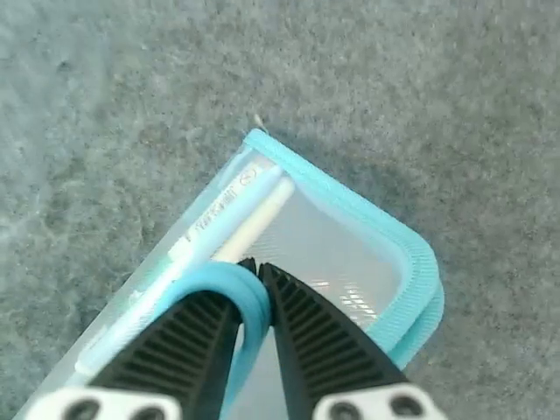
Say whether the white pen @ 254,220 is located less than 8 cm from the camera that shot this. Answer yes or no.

no

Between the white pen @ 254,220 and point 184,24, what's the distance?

approximately 11.0 cm

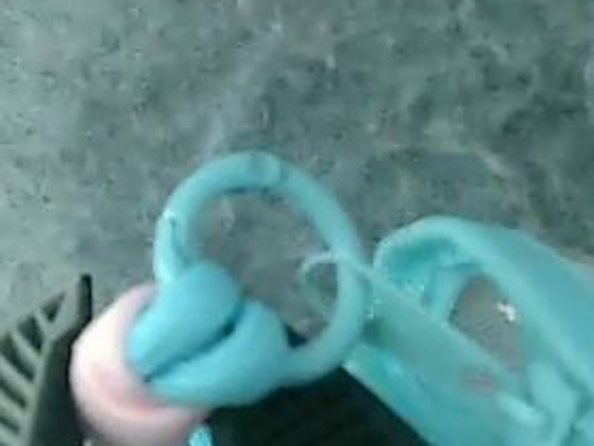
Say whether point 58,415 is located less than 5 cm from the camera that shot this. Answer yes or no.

no

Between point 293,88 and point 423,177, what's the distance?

approximately 3.1 cm

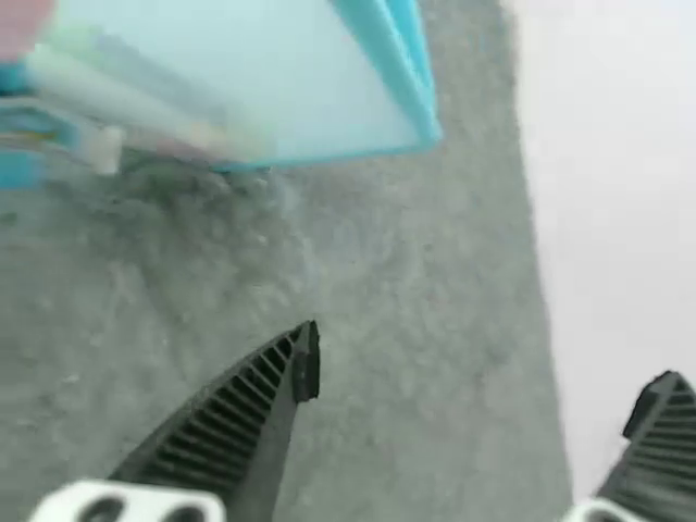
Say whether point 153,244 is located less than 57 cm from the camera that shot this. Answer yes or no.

yes

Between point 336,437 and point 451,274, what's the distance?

approximately 15.5 cm

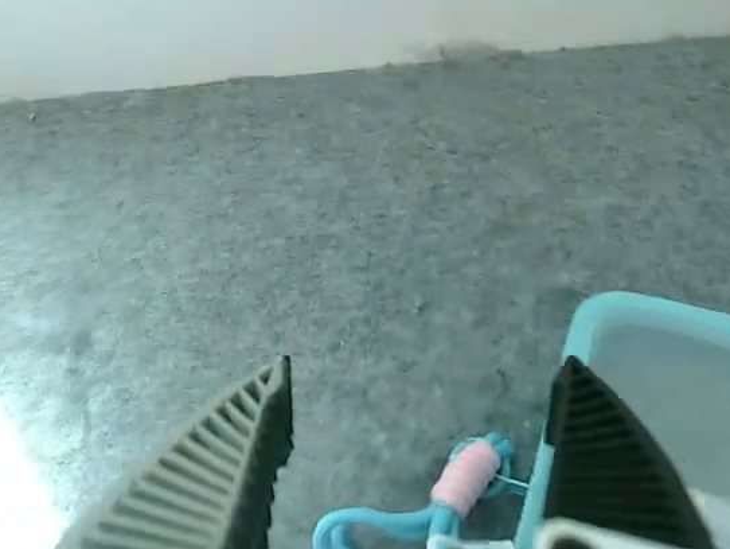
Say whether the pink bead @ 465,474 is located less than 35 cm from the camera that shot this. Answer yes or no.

yes

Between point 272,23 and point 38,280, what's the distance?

approximately 21.8 cm

